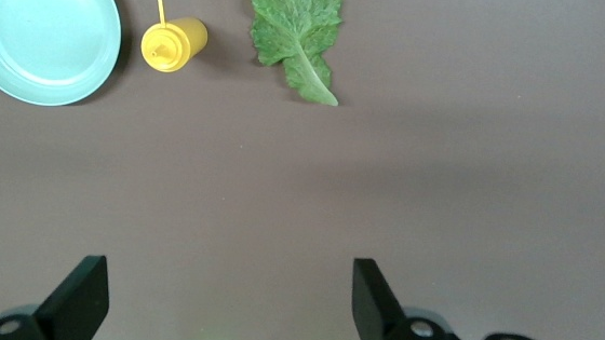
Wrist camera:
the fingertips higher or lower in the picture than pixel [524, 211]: lower
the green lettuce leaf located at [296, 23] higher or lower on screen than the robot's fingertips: higher
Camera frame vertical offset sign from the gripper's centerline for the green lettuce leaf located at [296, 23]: up
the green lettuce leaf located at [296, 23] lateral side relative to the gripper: right
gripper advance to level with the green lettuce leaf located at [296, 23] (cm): 36.8
